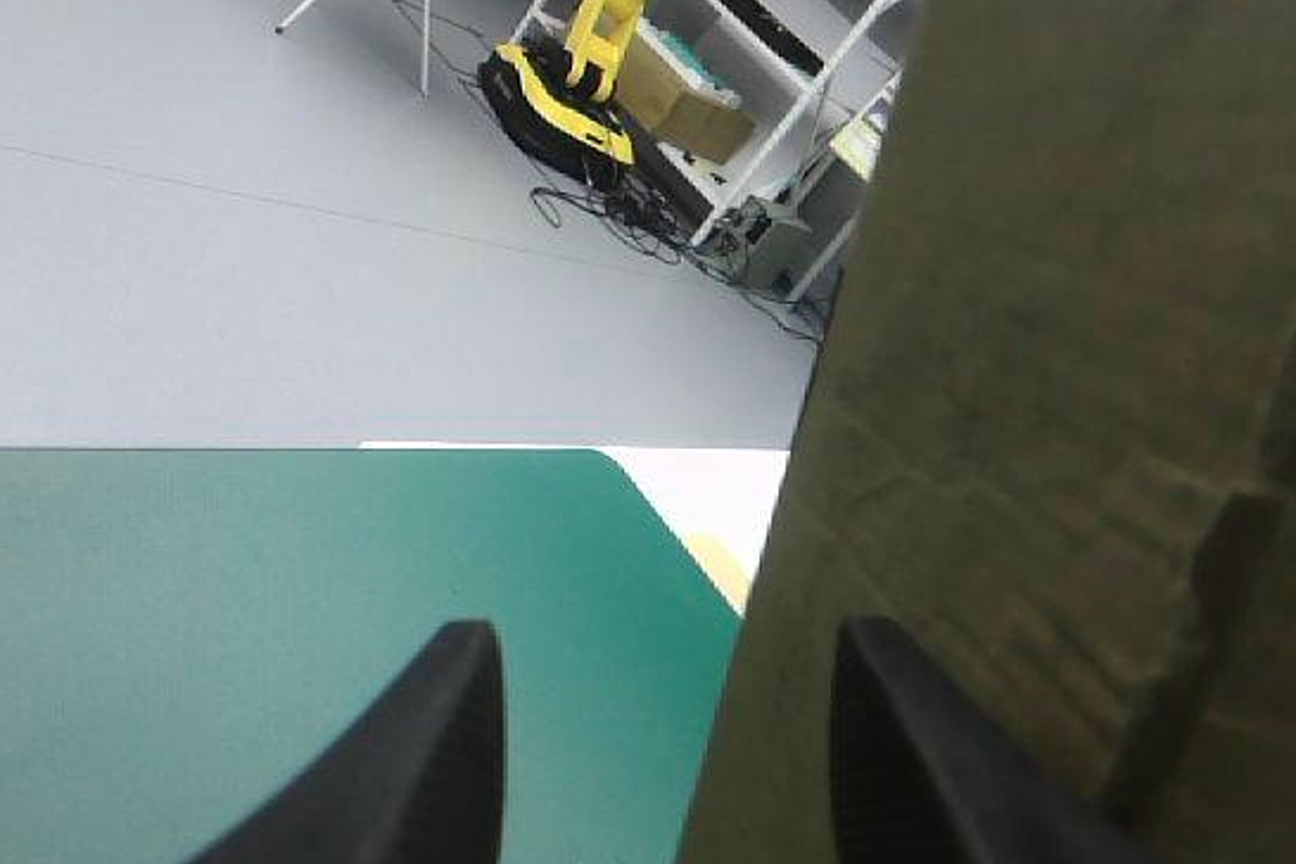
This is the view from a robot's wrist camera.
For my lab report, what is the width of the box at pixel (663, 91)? 0.9 ft
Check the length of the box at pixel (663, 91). 1.9 ft
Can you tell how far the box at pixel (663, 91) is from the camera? 14.9 ft
